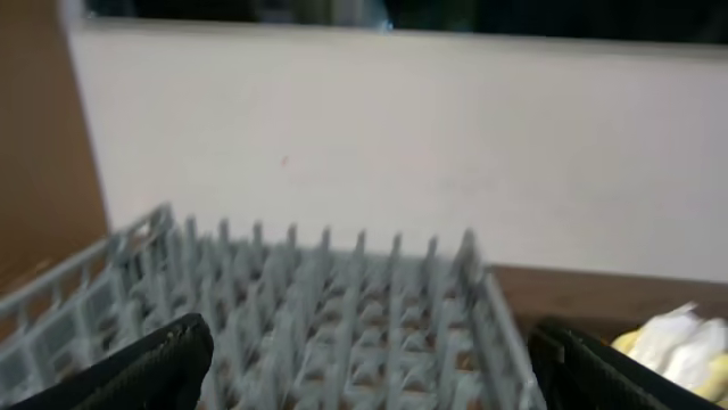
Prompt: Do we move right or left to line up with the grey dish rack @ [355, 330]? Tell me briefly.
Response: Left, no doubt.

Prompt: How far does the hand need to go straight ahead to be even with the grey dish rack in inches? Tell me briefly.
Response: The grey dish rack is 10.5 inches ahead.

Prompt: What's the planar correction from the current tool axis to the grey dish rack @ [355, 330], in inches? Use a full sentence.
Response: It's 0.6 inches to the left and 10.4 inches down in the gripper's frame.

